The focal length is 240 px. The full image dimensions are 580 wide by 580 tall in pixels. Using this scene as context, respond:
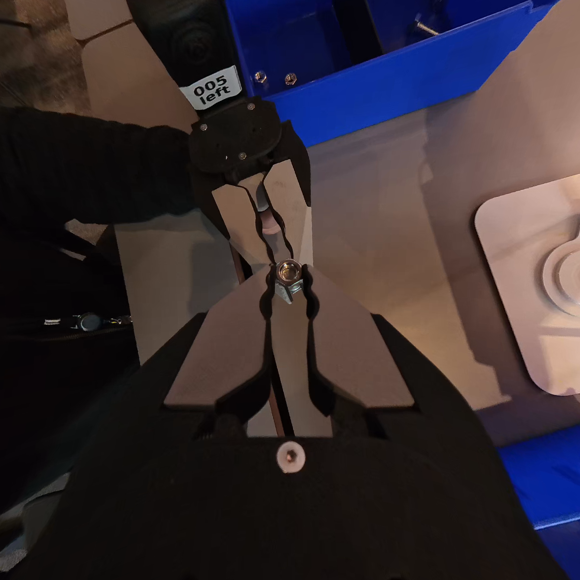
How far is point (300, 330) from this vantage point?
0.30m

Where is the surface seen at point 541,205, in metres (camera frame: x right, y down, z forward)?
(0.287, -0.097, 0.277)

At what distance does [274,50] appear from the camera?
339mm

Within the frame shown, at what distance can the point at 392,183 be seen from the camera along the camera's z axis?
0.30 m

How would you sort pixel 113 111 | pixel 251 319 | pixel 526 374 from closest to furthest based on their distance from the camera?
pixel 251 319 < pixel 526 374 < pixel 113 111

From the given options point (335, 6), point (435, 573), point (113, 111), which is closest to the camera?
point (435, 573)

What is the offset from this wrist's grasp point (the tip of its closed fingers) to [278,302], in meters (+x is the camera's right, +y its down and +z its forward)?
(-0.014, 0.030, 0.157)

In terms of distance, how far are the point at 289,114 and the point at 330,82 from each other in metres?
0.05

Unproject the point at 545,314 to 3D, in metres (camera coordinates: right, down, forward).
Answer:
(0.280, 0.027, 0.267)

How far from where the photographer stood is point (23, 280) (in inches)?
11.94

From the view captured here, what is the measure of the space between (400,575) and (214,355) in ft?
0.20

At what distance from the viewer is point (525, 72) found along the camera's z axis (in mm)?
296

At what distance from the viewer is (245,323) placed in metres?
0.09

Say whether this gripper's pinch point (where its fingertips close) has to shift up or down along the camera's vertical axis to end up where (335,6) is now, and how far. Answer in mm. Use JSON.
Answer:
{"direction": "up", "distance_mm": 361}

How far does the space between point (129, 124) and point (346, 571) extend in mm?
391

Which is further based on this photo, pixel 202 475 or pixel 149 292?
pixel 149 292

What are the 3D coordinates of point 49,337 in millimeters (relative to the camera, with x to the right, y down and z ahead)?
(-310, 61, 314)

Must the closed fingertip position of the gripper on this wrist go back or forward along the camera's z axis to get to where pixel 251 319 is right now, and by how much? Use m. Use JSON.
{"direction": "back", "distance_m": 0.061}

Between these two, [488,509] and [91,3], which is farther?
[91,3]

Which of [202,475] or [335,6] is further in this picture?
[335,6]

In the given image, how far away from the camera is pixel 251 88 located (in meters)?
0.31

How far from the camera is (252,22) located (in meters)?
0.33

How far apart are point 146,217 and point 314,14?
362 millimetres

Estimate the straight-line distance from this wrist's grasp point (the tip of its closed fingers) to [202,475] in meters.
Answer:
0.12

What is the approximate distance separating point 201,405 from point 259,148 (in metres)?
0.18

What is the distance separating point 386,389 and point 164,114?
1.491 ft

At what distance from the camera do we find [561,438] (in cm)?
24.3
